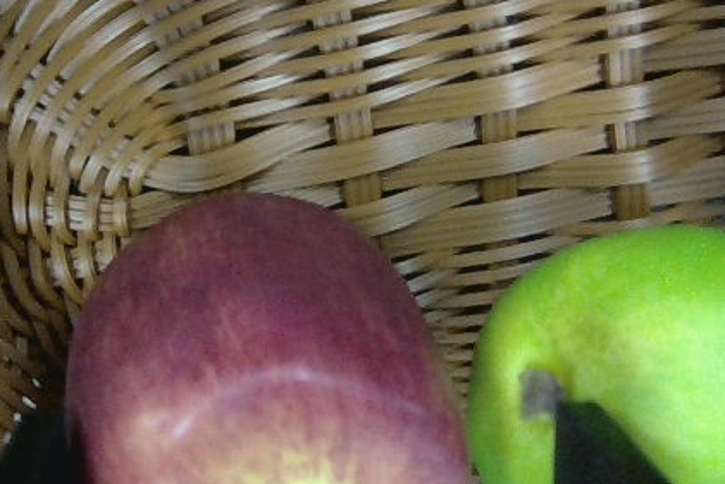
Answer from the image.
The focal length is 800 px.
Question: Give me the side offset to the maroon apple, measured from the fingertips. (in m)
Answer: Estimate: 0.009 meters to the left.

Question: Tell me whether the hand should shift up or down, as the wrist camera sees it, to point at the maroon apple.
Answer: Up, toward the maroon apple.

